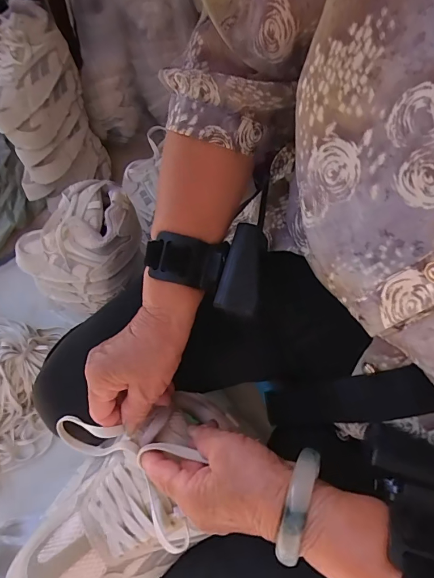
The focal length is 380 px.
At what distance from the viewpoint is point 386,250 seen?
0.646ft

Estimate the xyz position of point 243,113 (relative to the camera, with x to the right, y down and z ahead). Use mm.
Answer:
(18, -123, 258)

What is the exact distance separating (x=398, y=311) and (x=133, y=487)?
10.02 inches

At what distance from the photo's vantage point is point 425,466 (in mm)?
250

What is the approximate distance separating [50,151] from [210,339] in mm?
571

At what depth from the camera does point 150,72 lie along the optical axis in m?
0.835

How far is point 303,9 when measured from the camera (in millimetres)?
206

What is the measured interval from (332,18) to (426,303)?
0.139 m

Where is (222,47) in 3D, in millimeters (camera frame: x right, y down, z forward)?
(3, -157, 237)

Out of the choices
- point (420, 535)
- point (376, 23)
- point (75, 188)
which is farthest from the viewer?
point (75, 188)

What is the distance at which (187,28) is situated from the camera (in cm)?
87.0

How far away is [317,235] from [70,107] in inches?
27.89

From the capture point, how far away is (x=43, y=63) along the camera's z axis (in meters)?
0.650

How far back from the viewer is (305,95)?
20.5cm

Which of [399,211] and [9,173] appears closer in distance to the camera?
[399,211]

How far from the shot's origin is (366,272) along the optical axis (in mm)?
202

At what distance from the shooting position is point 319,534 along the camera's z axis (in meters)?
0.219

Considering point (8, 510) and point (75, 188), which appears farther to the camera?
point (8, 510)

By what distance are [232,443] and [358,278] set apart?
5.46 inches

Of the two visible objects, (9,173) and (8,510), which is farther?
(9,173)

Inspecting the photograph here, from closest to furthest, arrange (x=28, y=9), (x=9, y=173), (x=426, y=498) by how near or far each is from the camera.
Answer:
(x=426, y=498) → (x=28, y=9) → (x=9, y=173)

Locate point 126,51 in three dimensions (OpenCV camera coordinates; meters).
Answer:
(-0.209, -0.549, 0.828)

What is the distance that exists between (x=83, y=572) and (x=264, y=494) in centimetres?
18.0
